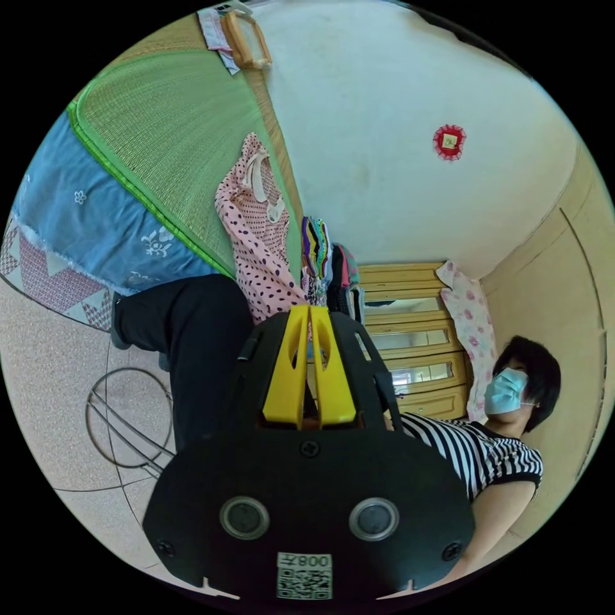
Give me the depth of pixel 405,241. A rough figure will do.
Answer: 193 centimetres
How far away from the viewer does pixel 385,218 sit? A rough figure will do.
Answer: 162 centimetres
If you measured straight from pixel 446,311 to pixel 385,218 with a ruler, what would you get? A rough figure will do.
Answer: 146 centimetres
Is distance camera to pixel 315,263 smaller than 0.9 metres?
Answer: no
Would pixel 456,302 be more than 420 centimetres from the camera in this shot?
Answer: no
